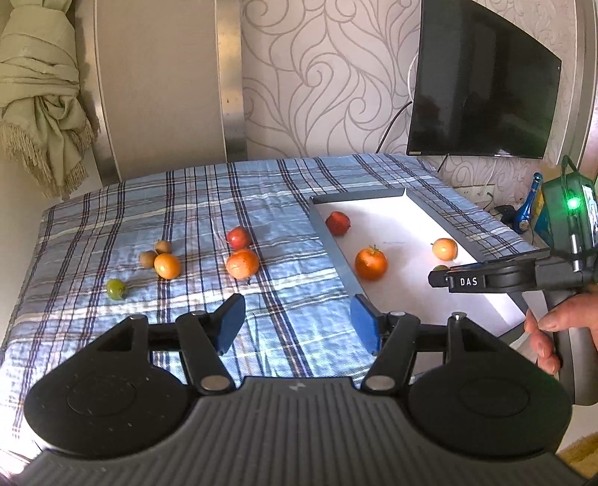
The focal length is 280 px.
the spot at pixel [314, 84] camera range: 65.0 cm
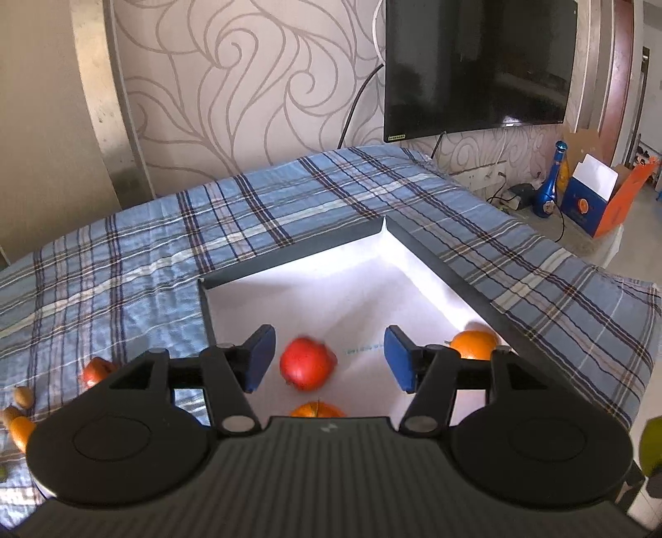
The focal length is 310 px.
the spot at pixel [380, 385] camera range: 19.2 cm
